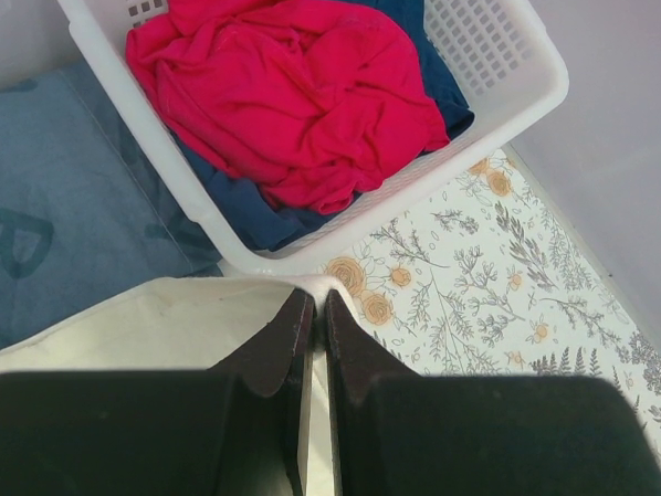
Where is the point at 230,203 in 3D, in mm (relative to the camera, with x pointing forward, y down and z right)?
(301, -31, -70)

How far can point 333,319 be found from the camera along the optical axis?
109mm

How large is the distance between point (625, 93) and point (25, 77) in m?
0.511

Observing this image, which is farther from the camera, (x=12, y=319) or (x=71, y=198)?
(x=71, y=198)

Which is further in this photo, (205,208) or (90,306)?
(90,306)

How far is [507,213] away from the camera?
464mm

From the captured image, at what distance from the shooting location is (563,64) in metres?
0.383

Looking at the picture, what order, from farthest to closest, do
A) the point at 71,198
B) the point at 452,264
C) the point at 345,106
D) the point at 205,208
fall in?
the point at 452,264, the point at 345,106, the point at 71,198, the point at 205,208

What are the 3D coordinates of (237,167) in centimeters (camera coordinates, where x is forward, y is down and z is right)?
(33.2, -6.2, -7.2)

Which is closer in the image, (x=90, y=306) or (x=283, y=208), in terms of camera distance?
(x=90, y=306)

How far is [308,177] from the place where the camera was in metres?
0.350

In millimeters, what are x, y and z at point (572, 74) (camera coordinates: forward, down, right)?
(416, -167, 232)

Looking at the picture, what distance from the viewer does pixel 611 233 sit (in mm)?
484

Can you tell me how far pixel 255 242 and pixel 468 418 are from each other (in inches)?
10.33

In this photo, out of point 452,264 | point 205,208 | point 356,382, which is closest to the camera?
point 356,382

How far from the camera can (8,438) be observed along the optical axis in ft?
0.100

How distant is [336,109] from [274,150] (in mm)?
71

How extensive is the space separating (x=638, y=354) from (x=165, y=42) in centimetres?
56.5

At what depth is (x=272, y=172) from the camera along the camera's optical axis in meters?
0.342

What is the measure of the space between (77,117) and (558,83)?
15.55 inches

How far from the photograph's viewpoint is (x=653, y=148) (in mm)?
404

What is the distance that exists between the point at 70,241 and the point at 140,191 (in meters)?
0.060

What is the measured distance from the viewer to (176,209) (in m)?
0.328
